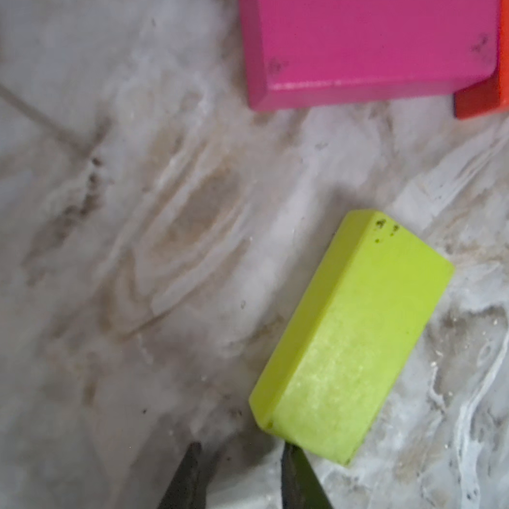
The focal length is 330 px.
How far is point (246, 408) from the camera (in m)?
0.097
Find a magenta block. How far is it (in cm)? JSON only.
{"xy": [349, 35], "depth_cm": 7.1}
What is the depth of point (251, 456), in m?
0.100
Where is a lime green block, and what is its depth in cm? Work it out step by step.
Location: (359, 320)
Endpoints: (293, 443), (406, 231)
Span in the image = √((406 − 293)² + (443 − 231)²) = 240 px
Real span ≈ 5.9 cm
Distance from the camera = focal length × real span / span in the image = 330 × 5.9 / 240 = 8.1 cm
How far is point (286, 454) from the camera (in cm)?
8.7
